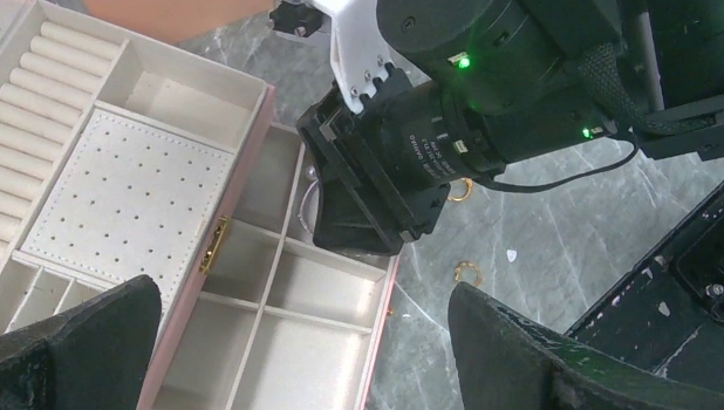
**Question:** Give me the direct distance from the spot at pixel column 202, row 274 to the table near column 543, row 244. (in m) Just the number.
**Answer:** 0.276

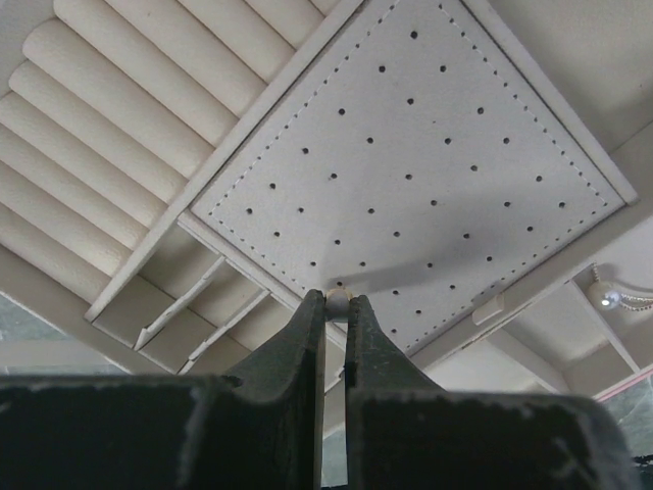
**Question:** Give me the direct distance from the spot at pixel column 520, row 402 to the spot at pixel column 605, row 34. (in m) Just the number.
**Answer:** 0.153

